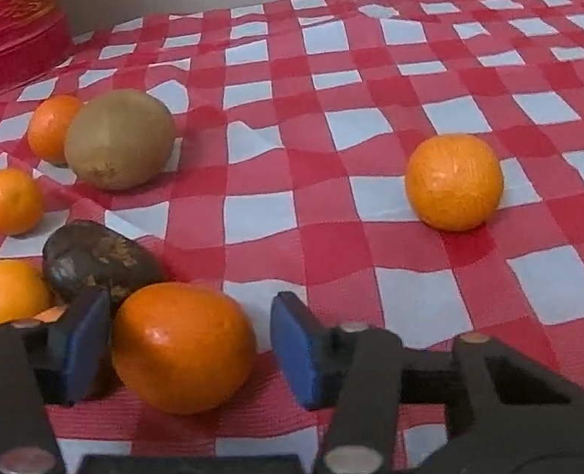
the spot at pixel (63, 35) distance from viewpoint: 424 millimetres
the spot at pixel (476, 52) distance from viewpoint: 338 millimetres
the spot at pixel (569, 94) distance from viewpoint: 284 millimetres
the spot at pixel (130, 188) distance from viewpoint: 256 millimetres
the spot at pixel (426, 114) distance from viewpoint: 281 millimetres
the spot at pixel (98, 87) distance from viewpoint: 356 millimetres
